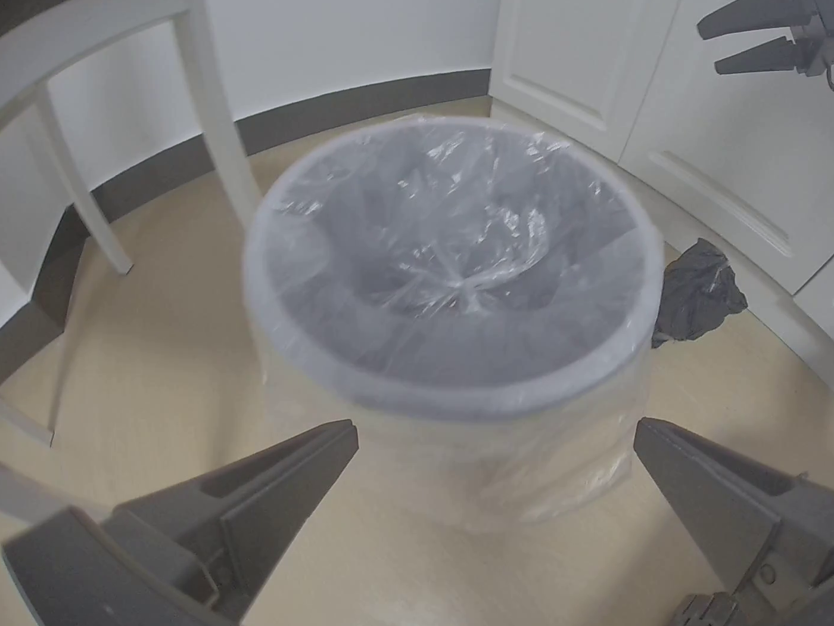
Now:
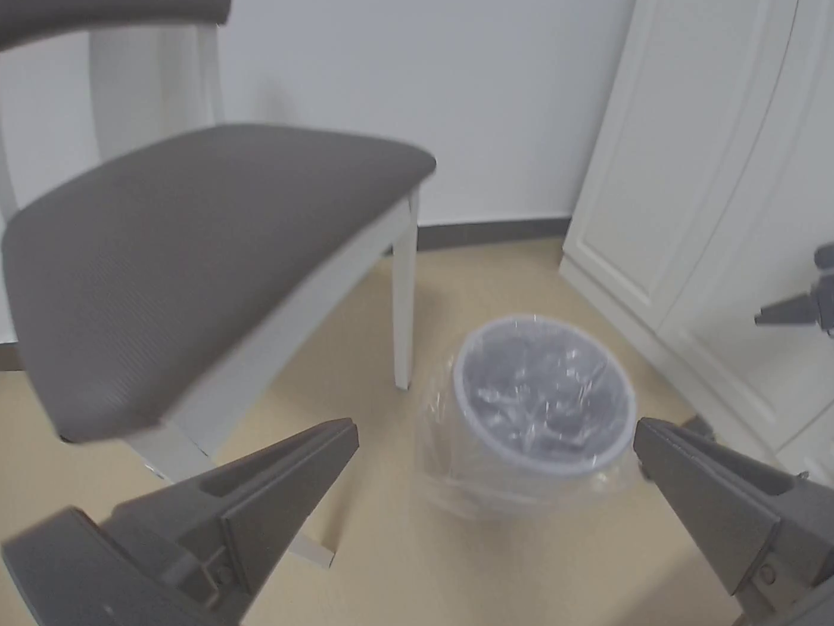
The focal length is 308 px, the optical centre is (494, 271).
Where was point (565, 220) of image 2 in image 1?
[492, 73]
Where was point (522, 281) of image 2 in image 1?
hidden
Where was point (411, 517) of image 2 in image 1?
hidden
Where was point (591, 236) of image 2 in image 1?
[519, 66]
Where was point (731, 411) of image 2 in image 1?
[729, 249]
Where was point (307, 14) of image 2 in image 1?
out of view
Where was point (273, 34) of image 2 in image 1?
out of view
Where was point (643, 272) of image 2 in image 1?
[588, 89]
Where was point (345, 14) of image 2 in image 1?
out of view
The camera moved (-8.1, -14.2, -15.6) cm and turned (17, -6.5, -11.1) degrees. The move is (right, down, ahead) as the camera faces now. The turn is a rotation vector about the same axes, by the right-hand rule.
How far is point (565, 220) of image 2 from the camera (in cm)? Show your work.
In image 1: (492, 73)
Lens distortion: too large to triangulate
Depth by eye: about 121.7 cm
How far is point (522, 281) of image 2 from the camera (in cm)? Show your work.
In image 1: hidden, so can't triangulate
Depth by eye: about 95.5 cm
